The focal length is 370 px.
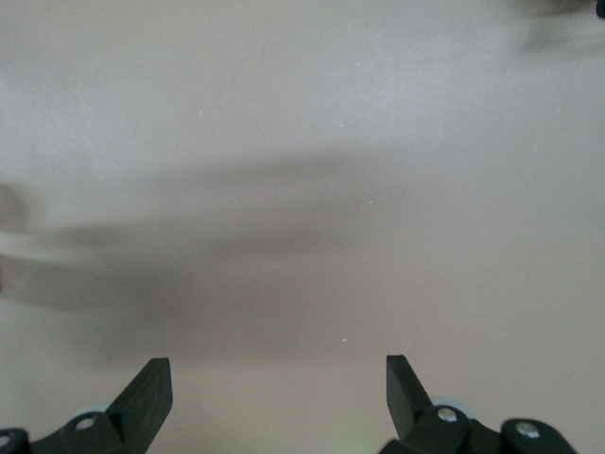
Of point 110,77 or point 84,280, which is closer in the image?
point 110,77

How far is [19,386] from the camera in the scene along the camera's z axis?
683 mm

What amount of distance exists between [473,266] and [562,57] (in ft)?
0.919

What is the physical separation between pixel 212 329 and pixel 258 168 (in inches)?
10.88

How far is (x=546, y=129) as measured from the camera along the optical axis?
45.6 cm

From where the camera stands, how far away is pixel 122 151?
1.742ft

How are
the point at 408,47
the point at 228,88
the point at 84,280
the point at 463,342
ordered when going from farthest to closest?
the point at 84,280 → the point at 463,342 → the point at 228,88 → the point at 408,47

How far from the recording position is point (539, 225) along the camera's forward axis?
0.490m

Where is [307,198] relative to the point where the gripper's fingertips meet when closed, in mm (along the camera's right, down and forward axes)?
(15, -103, 354)

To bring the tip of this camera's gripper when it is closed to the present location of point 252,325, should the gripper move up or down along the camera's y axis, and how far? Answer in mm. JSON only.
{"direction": "down", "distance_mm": 96}

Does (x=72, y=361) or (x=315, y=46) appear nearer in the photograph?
(x=315, y=46)

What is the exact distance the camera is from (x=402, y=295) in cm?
54.2

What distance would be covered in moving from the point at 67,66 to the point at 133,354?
0.462 meters

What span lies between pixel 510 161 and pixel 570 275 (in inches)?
7.33

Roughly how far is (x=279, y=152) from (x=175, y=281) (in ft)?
0.870

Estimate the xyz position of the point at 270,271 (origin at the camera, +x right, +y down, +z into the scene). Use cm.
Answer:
(-5.2, 6.6, 55.6)

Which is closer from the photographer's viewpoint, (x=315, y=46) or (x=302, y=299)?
(x=315, y=46)

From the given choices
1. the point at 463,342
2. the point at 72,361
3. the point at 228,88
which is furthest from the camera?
the point at 72,361

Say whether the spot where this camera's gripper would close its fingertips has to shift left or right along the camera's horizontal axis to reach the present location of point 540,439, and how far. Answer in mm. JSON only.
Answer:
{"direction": "right", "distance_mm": 70}

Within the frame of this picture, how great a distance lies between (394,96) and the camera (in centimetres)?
46.7

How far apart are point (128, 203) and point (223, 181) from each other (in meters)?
0.157

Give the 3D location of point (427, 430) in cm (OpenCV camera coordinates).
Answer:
(3.3, 5.5, 9.8)

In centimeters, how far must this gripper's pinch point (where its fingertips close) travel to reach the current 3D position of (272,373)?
48.0

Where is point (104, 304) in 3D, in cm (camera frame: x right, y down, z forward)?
(-33.6, 12.7, 60.9)

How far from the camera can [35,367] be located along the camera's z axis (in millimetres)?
665

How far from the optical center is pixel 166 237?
0.561 m

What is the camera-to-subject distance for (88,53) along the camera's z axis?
49.7 cm
